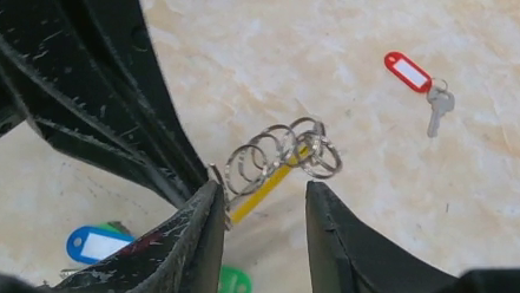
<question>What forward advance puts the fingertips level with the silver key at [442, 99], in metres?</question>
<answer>Ignoring sideways offset, the silver key at [442, 99] is ahead of the fingertips along the approach axis by 0.196 metres.</answer>
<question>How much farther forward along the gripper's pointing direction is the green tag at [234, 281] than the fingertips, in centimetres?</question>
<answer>The green tag at [234, 281] lies ahead of the gripper tips, along the gripper axis, by 3.4 centimetres.</answer>
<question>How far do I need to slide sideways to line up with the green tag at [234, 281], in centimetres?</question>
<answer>Relative to the jaws, the side-to-side position of the green tag at [234, 281] is 2.5 centimetres to the left.</answer>
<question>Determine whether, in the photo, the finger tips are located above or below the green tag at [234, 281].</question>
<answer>The finger tips appear above the green tag at [234, 281] in the photo.</answer>
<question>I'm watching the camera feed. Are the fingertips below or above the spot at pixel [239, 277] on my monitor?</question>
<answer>The fingertips appear above the spot at pixel [239, 277] in the picture.</answer>
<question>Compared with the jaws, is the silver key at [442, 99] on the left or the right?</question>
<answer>The silver key at [442, 99] lies to the gripper's right.</answer>
